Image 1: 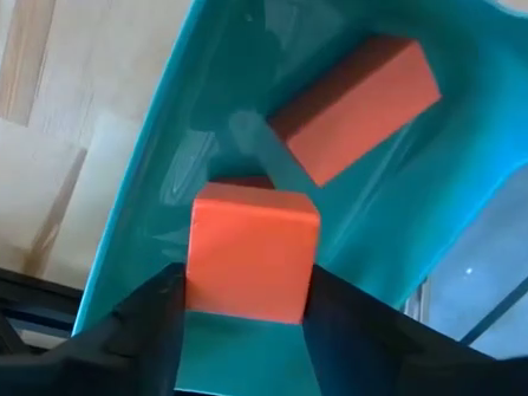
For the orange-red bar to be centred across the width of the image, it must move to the left.
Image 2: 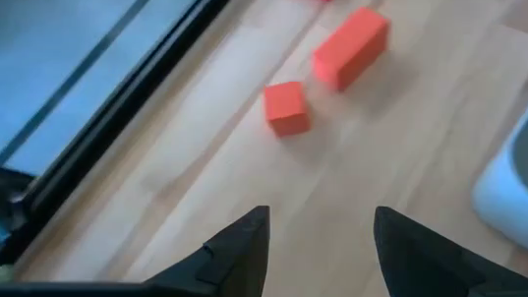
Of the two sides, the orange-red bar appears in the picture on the right.
